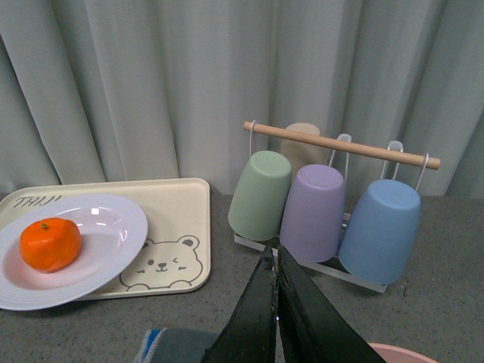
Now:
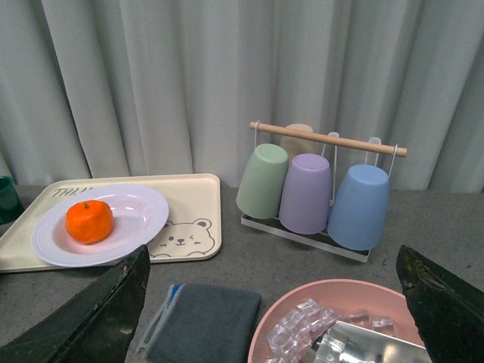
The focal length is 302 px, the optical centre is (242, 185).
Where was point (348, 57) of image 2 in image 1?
[360, 43]
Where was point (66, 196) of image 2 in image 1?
[30, 207]
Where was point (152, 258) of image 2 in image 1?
[126, 291]
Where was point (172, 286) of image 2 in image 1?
[149, 333]
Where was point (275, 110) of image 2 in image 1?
[274, 107]
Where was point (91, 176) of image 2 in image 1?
[59, 182]
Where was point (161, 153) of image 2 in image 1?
[141, 156]
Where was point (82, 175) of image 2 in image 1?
[50, 181]
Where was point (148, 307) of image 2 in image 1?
[118, 359]
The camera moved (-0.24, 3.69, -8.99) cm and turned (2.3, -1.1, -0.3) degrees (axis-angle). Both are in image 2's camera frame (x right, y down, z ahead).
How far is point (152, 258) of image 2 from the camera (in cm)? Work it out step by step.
Match in image 1: (126, 291)
Lens distortion: small
With the camera's turn undone = (126, 291) rotated by (-2.3, 1.1, 0.3) degrees = (130, 303)
Disparity in y = 303 - 258 = 45 px
Pixels from centre = 303 - 185 = 118 px
Depth = (focal length · move down - pixels from centre · move ahead) / disparity = (302 · 3.69 - 118 · (-8.99)) / 45 = (1114.38 - (-1060.82)) / 45 = 2175.2 / 45 = 48.3 cm
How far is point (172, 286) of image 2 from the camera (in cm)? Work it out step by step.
Match in image 1: (149, 333)
Lens distortion: small
With the camera's turn undone = (149, 333) rotated by (-2.3, 1.1, 0.3) degrees = (153, 347)
Disparity in y = 347 - 286 = 61 px
Pixels from centre = 347 - 185 = 162 px
Depth = (focal length · move down - pixels from centre · move ahead) / disparity = (302 · 3.69 - 162 · (-8.99)) / 61 = (1114.38 - (-1456.38)) / 61 = 2570.76 / 61 = 42.1 cm
